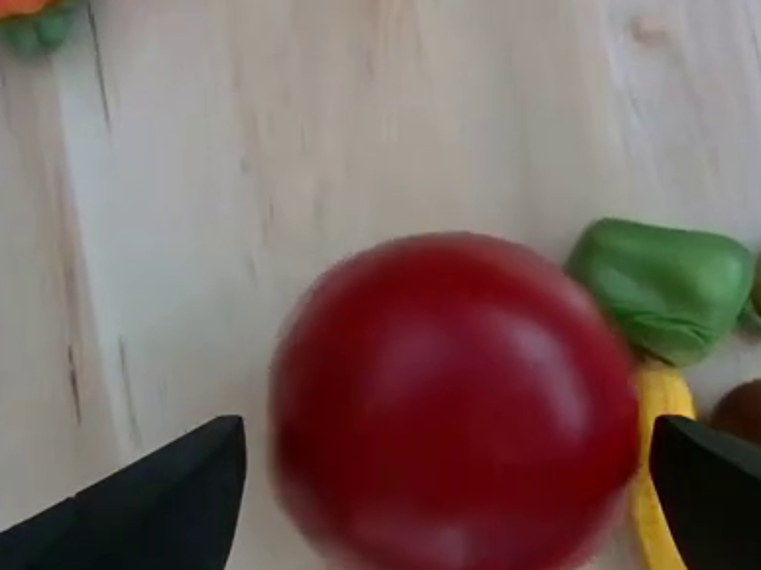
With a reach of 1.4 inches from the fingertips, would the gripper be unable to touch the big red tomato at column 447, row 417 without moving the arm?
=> no
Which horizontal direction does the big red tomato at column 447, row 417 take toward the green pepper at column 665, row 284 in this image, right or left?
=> right
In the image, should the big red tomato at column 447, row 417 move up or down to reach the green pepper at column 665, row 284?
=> up
